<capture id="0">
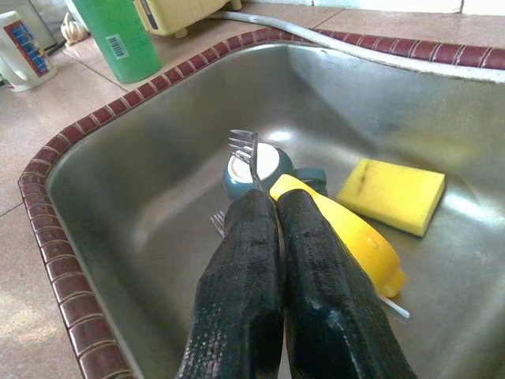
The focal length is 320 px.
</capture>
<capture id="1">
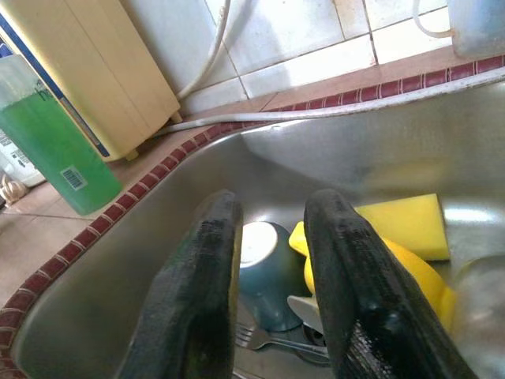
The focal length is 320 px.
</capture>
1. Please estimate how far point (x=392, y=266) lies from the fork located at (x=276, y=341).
approx 28.9 cm
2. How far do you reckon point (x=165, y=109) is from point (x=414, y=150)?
I get 34.9 cm.
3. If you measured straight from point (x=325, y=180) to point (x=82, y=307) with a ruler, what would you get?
Roughly 28.8 cm.
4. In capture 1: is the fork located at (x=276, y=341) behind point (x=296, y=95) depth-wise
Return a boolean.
False
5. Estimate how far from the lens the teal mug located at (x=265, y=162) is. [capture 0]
It's roughly 32.0 cm from the lens.
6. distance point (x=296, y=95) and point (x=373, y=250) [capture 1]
I'd say 35.4 cm.
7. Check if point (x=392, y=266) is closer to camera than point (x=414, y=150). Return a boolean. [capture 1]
True
